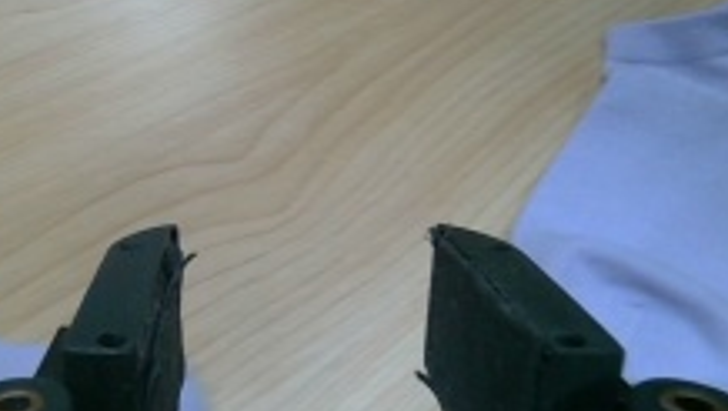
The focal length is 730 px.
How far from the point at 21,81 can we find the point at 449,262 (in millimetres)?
200

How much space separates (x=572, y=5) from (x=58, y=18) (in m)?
0.20

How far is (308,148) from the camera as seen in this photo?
0.796ft

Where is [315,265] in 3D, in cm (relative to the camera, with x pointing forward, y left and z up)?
(21.4, 1.5, -1.8)

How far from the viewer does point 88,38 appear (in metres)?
0.26

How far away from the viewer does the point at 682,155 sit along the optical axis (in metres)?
0.26

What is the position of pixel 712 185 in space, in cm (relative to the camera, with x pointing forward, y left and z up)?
(25.6, -10.9, 0.6)

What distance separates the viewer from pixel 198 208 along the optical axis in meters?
0.22

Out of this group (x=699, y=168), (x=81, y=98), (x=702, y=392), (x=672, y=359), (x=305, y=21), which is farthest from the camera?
(x=305, y=21)

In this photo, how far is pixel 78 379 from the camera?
0.223 ft

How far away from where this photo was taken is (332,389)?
191 millimetres

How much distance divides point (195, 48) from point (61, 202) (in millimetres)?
83

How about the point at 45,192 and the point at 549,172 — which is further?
the point at 549,172

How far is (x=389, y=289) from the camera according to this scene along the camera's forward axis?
21.4cm

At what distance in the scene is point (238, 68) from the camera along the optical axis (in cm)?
26.2

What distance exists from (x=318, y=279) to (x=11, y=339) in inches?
3.46

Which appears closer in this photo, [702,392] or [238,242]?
[702,392]

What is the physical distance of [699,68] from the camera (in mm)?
290

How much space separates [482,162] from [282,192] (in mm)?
68

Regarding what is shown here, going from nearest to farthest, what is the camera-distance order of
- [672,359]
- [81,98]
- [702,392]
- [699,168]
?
1. [702,392]
2. [672,359]
3. [81,98]
4. [699,168]

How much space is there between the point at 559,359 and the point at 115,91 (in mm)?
208

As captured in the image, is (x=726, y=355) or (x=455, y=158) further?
(x=455, y=158)

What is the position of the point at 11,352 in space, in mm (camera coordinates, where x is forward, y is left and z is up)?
(177, 93, -39)
